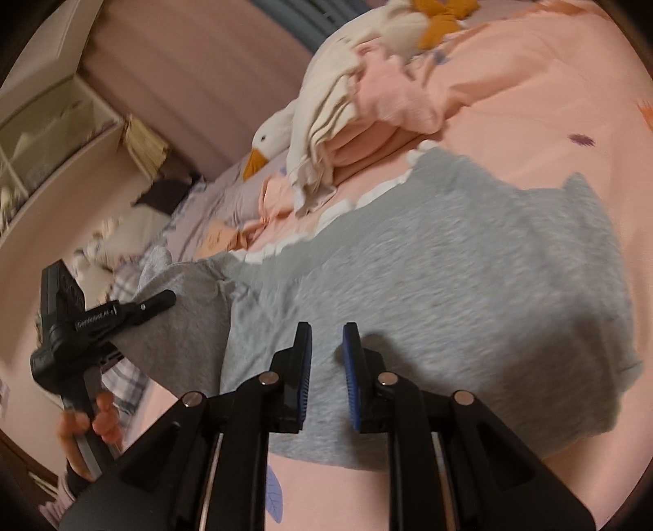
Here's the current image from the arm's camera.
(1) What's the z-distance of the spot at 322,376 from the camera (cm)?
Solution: 15.2 cm
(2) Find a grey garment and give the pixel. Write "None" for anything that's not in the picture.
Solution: 449,294
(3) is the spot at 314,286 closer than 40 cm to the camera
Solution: Yes
